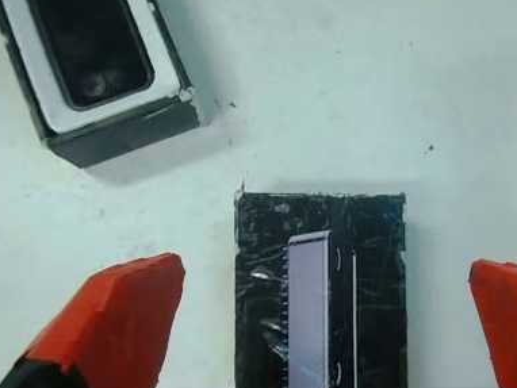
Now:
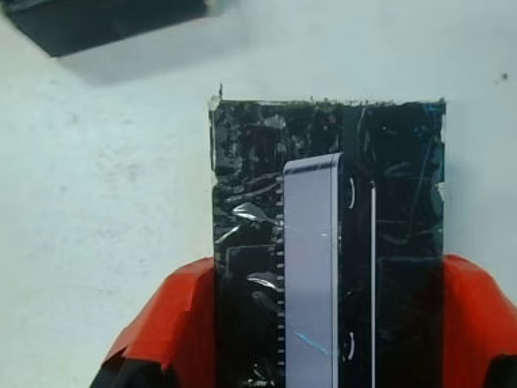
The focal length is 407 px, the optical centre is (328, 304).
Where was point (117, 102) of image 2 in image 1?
[133, 197]
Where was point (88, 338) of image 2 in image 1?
hidden
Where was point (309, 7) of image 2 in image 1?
[275, 112]
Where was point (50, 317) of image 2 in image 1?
hidden
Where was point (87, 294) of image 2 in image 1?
hidden
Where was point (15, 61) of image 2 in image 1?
[51, 173]
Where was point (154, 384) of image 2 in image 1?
on the gripper
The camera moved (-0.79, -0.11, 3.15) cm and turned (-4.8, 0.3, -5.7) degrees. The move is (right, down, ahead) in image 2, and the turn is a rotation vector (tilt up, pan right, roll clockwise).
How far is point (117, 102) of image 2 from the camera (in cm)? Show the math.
Match in image 1: (133, 197)
Lens distortion: small
Without the rotation = (133, 197) rotated by (4.8, -0.3, 5.7) degrees = (139, 140)
Disparity in y = 140 - 102 = 38 px
Pixels from centre = 140 - 304 = -164 px
Depth = (focal length * move down - pixels from centre * move ahead) / disparity = (407 * (-0.11) - (-164) * 3.15) / 38 = (-44.77 - (-516.6)) / 38 = 471.83 / 38 = 12.4 cm
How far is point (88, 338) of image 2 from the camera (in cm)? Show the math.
Match in image 1: hidden, so can't triangulate
Depth by eye ≈ 12.9 cm
